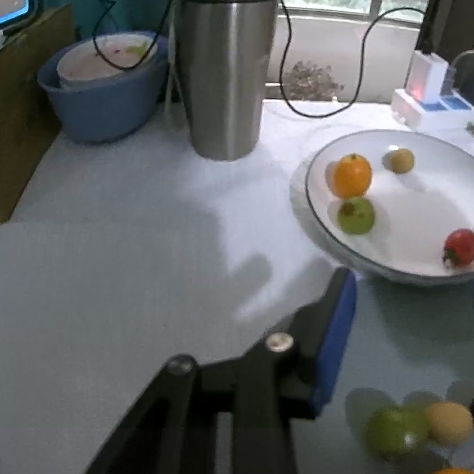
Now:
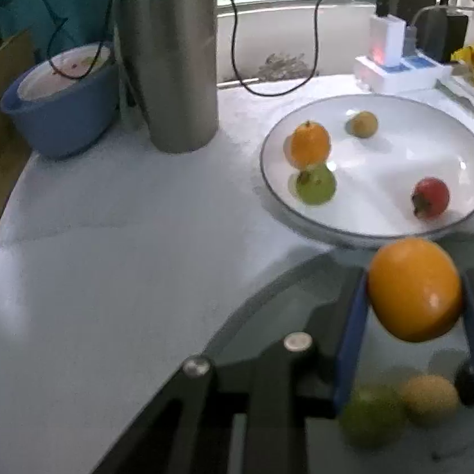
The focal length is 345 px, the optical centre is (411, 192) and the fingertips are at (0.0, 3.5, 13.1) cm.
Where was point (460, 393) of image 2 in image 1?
out of view
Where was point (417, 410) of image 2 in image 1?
[435, 431]
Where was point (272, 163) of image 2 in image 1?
[315, 189]
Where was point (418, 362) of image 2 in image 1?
[437, 389]
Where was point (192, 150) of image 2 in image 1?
[231, 160]
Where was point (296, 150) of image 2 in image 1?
[340, 180]
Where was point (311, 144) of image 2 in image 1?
[356, 177]
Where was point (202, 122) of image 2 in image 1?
[245, 135]
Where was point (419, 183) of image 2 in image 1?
[453, 233]
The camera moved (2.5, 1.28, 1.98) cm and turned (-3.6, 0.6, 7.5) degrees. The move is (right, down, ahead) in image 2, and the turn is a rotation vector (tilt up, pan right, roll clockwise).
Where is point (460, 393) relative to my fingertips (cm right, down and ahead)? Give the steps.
Match in image 1: out of view, so can't triangulate
Estimated depth ≈ 14.3 cm
Right of the camera ≈ 2.3 cm
Down from the camera ≈ 9.6 cm
From the fingertips = (right, down, depth) - fingertips = (2.3, 9.6, 14.3) - (0.0, 3.5, 13.1) = (2.3, 6.1, 1.2) cm
Between the fingers? no
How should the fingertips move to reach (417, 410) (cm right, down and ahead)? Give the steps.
Match in image 1: (435, 431)
Lens distortion: too large to triangulate
Estimated depth ≈ 13.2 cm
Right of the camera ≈ 0.3 cm
Down from the camera ≈ 9.8 cm
From the fingertips = (right, down, depth) - fingertips = (0.3, 9.8, 13.2) - (0.0, 3.5, 13.1) = (0.3, 6.3, 0.1) cm
Between the fingers? no
